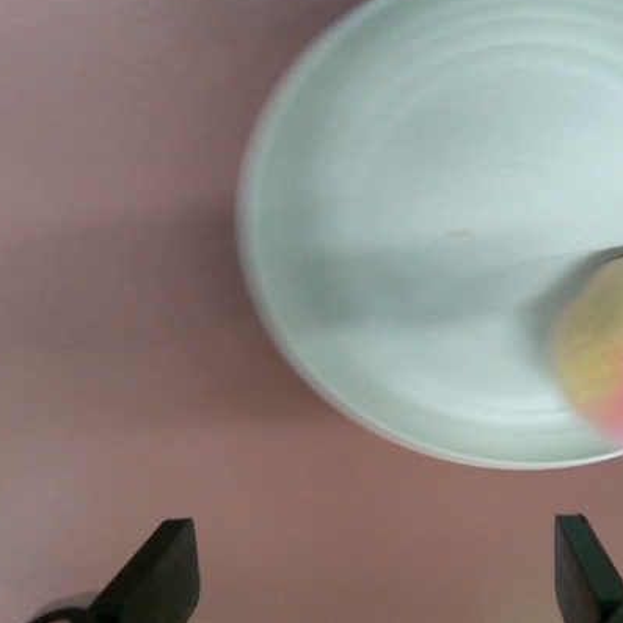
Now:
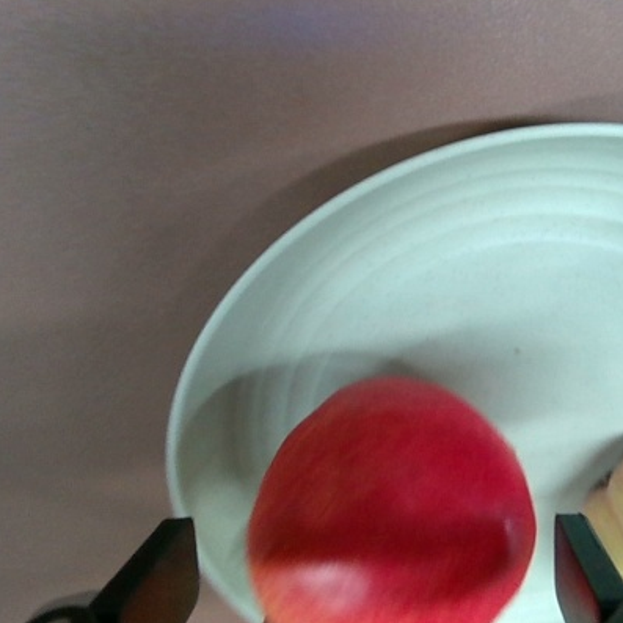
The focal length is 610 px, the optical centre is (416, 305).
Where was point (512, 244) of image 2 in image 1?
[502, 72]
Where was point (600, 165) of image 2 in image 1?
[567, 1]
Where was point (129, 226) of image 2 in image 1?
[223, 51]
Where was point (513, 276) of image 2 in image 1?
[504, 101]
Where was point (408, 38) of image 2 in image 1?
out of view
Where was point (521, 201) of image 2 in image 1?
[507, 34]
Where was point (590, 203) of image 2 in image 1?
[563, 37]
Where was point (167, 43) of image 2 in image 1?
out of view
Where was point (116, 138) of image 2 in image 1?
out of view
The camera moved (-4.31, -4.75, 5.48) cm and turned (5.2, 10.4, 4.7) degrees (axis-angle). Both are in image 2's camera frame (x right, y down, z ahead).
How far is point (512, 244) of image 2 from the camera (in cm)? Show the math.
Same point in image 1: (502, 72)
Lens distortion: small
Without the rotation = (502, 72) rotated by (-5.2, -10.4, -4.7) degrees = (373, 133)
Disparity in x = 373 - 512 = -139 px
Pixels from centre = 373 - 416 = -43 px
Depth = (focal length * move right - pixels from centre * move ahead) / disparity = (610 * (-4.31) - (-43) * 5.48) / (-139) = (-2629.1 - (-235.64)) / (-139) = -2393.46 / (-139) = 17.2 cm
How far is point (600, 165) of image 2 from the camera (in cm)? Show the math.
Same point in image 1: (567, 1)
Lens distortion: small
Without the rotation = (567, 1) rotated by (-5.2, -10.4, -4.7) degrees = (428, 67)
Disparity in x = 428 - 600 = -172 px
Pixels from centre = 428 - 416 = 12 px
Depth = (focal length * move right - pixels from centre * move ahead) / disparity = (610 * (-4.31) - 12 * 5.48) / (-172) = (-2629.1 - 65.76) / (-172) = -2694.86 / (-172) = 15.7 cm
